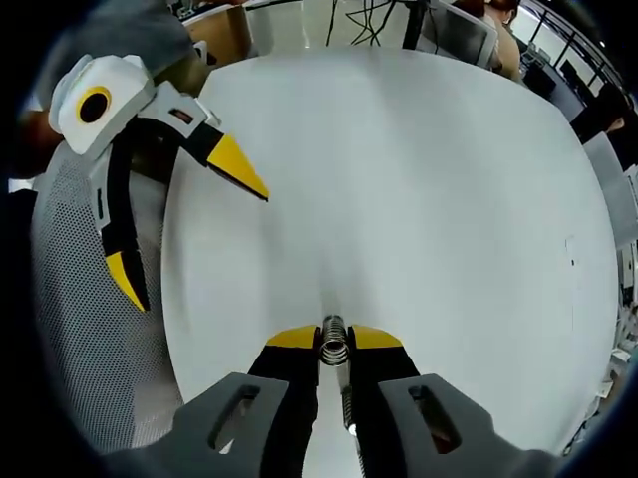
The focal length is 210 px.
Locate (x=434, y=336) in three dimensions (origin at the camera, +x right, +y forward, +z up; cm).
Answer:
(9.5, 15.6, -9.0)

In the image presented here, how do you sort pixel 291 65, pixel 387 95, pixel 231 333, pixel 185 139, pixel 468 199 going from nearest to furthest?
1. pixel 185 139
2. pixel 231 333
3. pixel 468 199
4. pixel 387 95
5. pixel 291 65

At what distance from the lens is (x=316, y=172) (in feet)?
0.663

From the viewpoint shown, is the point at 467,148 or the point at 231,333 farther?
the point at 467,148

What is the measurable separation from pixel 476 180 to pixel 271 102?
28.0cm

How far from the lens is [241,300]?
168 mm

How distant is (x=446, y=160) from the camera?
0.680 feet

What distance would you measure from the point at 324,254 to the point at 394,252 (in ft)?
0.200

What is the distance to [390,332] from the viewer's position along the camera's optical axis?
15.9 cm

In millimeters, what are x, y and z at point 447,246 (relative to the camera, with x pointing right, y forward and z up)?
(114, 179, -10)

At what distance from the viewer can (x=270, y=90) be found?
247 millimetres

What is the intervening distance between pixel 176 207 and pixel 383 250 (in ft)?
0.740

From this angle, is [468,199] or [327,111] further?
[327,111]

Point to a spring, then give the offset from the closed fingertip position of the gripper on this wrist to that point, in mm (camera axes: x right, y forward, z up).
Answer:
(334,342), offset (0, -25, 6)

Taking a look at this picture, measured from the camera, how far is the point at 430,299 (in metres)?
0.166

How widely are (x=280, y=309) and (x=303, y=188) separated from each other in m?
0.112

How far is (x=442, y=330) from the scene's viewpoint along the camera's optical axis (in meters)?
0.157

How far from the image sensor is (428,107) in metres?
0.235
